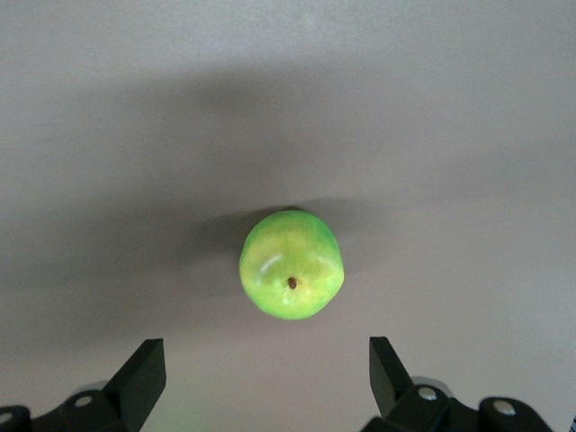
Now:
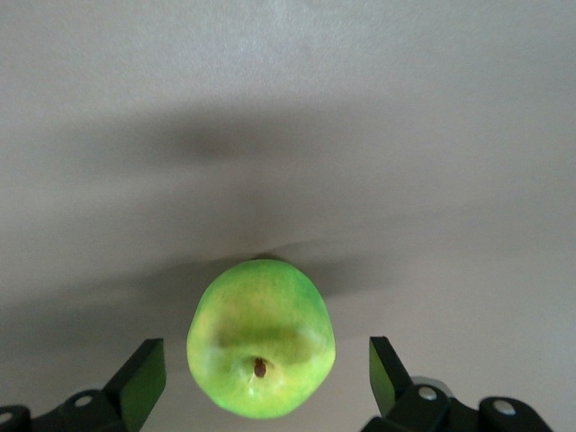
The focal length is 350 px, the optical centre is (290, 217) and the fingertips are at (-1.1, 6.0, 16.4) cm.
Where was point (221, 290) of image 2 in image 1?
[265, 229]
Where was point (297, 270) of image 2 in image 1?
[317, 217]
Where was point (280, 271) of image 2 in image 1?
[306, 217]
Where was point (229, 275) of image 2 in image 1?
[269, 220]
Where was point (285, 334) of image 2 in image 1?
[311, 259]
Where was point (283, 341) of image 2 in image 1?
[310, 263]
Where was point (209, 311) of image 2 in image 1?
[257, 243]
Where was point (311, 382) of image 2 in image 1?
[328, 293]
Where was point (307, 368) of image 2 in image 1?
[325, 284]
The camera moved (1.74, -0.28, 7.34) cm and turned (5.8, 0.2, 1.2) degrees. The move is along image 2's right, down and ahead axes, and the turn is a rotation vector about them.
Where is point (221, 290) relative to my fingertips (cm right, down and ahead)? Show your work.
In image 1: (265, 229)
Lens distortion: small
Without the rotation = (265, 229) rotated by (-5.8, -0.2, -1.2) degrees = (264, 265)
Disparity in x = 264 - 221 = 43 px
Pixels from centre = 264 - 290 = -26 px
Depth = (focal length * move right - pixels from centre * move ahead) / disparity = (350 * 1.74 - (-26) * 7.34) / 43 = (609 - (-190.84)) / 43 = 799.84 / 43 = 18.6 cm
Right of the camera = (x - centre x) * depth / focal length = (221 - 290) * 18.6 / 350 = -3.7 cm
Down from the camera = (y - centre y) * depth / focal length = (290 - 217) * 18.6 / 350 = 3.9 cm
Offset = (right, down, depth) - fingertips = (-3.7, 3.9, 18.6) - (-1.1, 6.0, 16.4) = (-2.6, -2.1, 2.2) cm
Is that point where the fingertips would close? no
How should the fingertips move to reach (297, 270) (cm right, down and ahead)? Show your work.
In image 1: (317, 217)
Lens distortion: small
Without the rotation = (317, 217) rotated by (-5.8, -0.2, -1.2) degrees = (316, 252)
Disparity in x = 316 - 297 = 19 px
Pixels from centre = 316 - 290 = 26 px
Depth = (focal length * move right - pixels from centre * move ahead) / disparity = (350 * 1.74 - 26 * 7.34) / 19 = (609 - 190.84) / 19 = 418.16 / 19 = 22.0 cm
Right of the camera = (x - centre x) * depth / focal length = (297 - 290) * 22.0 / 350 = 0.4 cm
Down from the camera = (y - centre y) * depth / focal length = (270 - 217) * 22.0 / 350 = 3.3 cm
Offset = (right, down, depth) - fingertips = (0.4, 3.3, 22.0) - (-1.1, 6.0, 16.4) = (1.5, -2.7, 5.6) cm
Is that point where the fingertips would close? no
